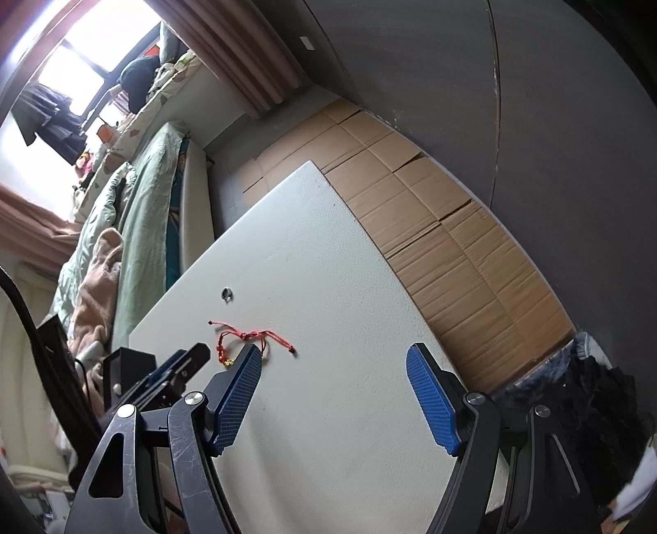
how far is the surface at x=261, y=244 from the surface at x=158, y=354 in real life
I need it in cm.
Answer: 22.6 cm
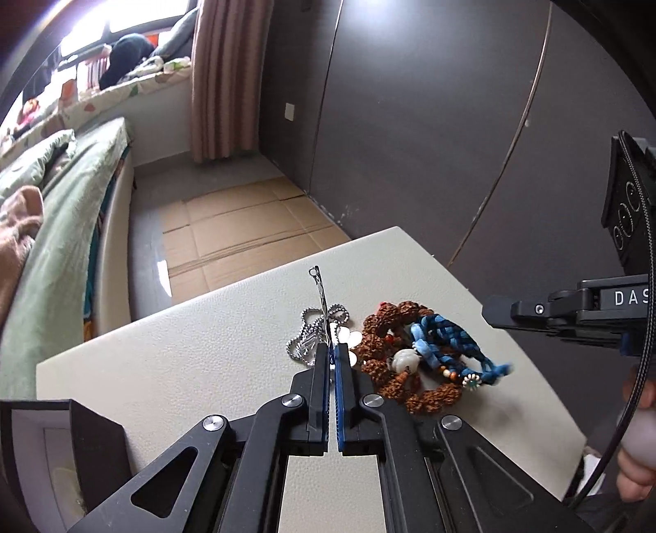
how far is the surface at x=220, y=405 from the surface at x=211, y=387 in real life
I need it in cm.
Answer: 1.4 cm
